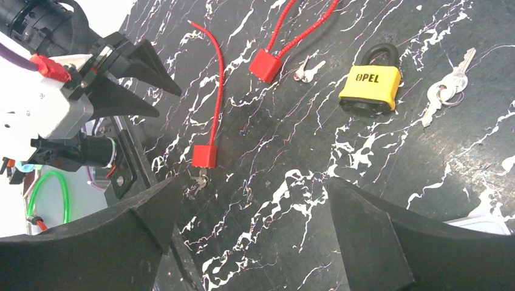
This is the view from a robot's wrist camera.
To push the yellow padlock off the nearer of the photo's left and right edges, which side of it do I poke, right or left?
left
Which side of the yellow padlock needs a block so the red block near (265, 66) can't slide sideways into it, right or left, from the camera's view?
left
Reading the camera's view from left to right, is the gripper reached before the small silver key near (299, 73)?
yes
